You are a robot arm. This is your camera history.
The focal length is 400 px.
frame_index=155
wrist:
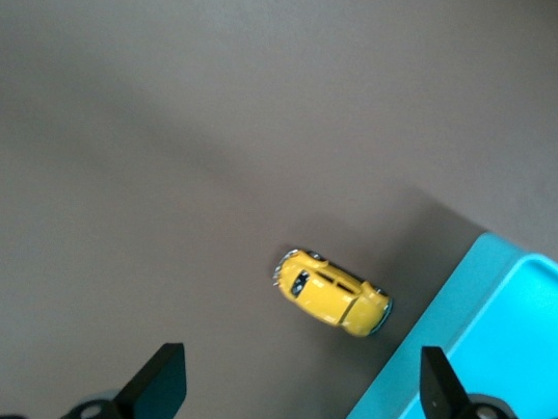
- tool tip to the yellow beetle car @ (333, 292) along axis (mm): 190
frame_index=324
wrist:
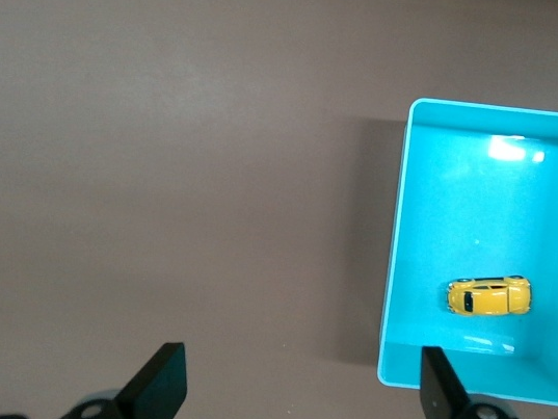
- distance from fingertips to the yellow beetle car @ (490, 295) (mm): 393
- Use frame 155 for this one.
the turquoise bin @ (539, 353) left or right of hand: right
